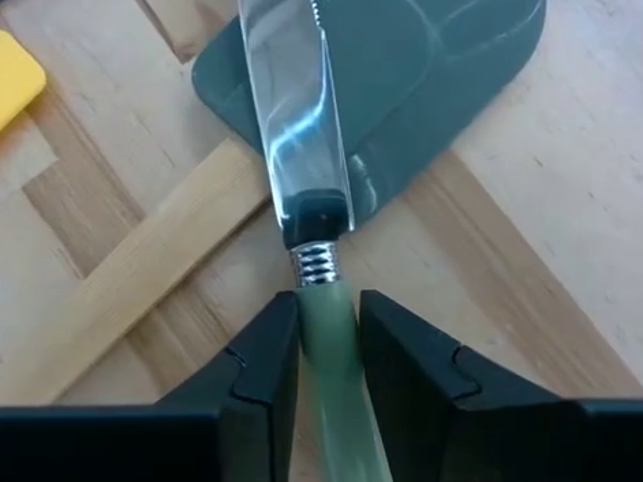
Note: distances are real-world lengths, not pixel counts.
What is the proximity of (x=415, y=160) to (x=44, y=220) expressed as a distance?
92mm

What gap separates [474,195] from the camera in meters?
0.11

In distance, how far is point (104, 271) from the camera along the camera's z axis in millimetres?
103

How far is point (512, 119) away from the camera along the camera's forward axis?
11.0cm

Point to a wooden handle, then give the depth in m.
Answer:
[182,232], 0.105 m

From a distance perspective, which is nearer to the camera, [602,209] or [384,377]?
[384,377]

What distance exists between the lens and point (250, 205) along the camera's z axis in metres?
0.11

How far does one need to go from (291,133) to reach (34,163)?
0.221 ft

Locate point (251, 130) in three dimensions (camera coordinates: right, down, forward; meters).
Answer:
(-0.016, -0.025, 0.100)

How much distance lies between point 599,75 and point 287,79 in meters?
0.08

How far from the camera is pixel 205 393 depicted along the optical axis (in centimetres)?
5.9

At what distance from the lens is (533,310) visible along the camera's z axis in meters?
0.11

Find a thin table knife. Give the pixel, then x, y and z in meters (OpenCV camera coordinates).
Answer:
(295, 148), at (-0.006, -0.020, 0.096)

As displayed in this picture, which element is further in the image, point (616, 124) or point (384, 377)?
point (616, 124)

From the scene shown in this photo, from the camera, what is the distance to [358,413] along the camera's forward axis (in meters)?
0.10

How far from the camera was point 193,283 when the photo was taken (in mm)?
107

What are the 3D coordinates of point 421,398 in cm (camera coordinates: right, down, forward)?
(1.6, 2.5, 7.1)

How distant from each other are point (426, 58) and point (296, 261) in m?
0.05
